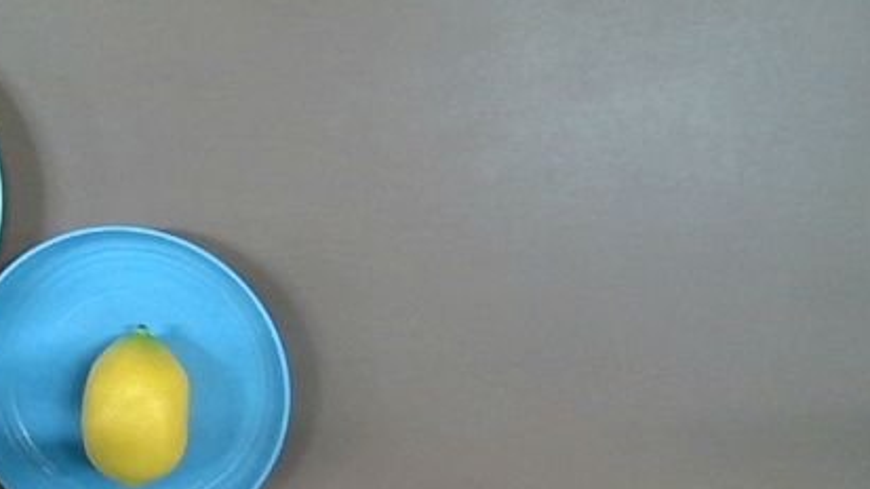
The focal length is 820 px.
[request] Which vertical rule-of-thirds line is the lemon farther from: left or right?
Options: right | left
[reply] right
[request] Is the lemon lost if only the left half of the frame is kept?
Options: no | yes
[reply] no
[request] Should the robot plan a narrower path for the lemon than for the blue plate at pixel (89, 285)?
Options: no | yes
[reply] yes
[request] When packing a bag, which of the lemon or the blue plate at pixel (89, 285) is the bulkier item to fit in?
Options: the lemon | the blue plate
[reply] the blue plate
